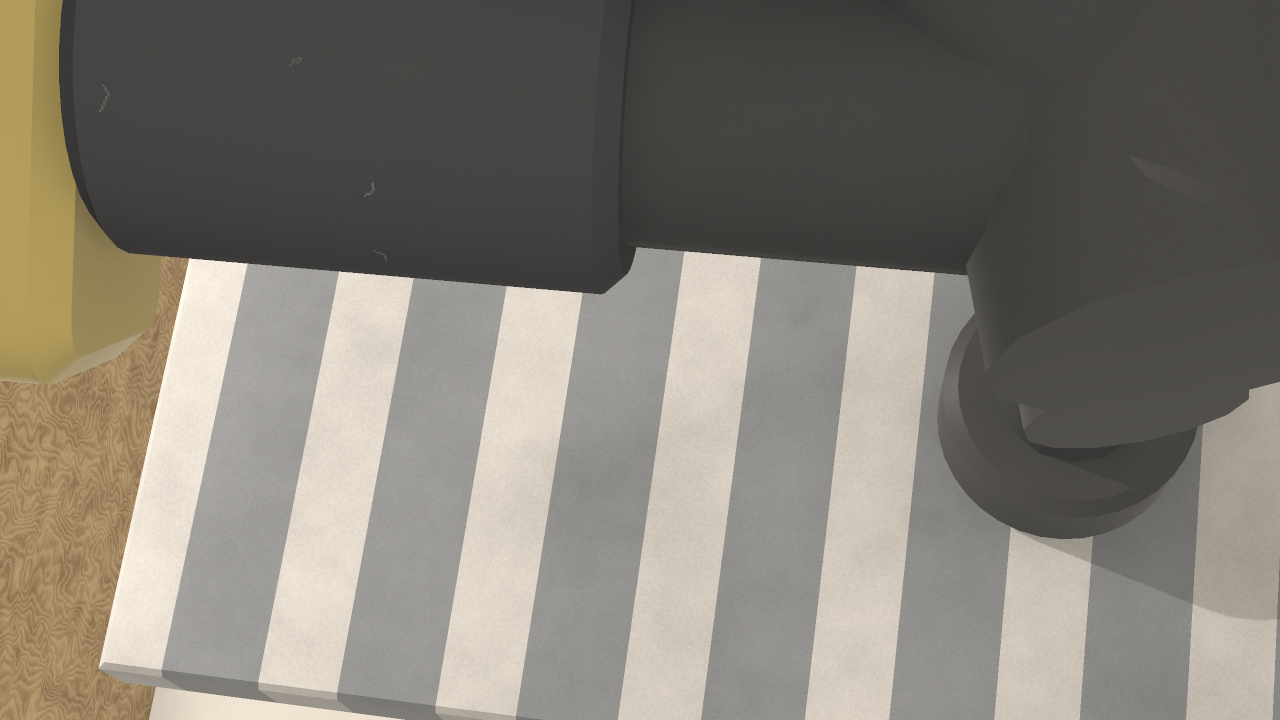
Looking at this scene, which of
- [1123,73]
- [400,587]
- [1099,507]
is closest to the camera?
[1123,73]

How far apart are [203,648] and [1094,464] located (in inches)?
10.82

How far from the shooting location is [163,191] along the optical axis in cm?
26.6

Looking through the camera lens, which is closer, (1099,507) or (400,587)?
(1099,507)

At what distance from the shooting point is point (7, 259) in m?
0.269

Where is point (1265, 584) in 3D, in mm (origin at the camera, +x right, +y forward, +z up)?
(187, 611, -67)

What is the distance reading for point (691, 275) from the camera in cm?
65.5

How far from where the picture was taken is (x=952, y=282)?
64.8 centimetres

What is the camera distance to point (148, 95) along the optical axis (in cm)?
25.8

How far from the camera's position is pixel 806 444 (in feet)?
2.082

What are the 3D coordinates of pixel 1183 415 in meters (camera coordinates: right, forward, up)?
(0.139, 0.522, -0.014)

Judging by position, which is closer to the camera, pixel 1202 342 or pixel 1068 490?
pixel 1202 342

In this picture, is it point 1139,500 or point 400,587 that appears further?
point 400,587

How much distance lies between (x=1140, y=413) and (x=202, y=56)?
32.1 cm

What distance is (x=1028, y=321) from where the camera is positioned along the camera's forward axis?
0.253m

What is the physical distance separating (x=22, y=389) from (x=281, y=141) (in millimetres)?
1053

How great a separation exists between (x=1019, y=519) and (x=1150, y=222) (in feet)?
1.221

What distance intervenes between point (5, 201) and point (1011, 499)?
38.2cm

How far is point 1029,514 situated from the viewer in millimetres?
597

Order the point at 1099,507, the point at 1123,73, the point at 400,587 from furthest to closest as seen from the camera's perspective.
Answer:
the point at 400,587 → the point at 1099,507 → the point at 1123,73

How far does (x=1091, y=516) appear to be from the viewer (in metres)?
0.590

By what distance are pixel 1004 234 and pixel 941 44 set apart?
0.083 ft

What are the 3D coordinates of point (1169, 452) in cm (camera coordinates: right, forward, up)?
(15.3, 59.0, -2.7)
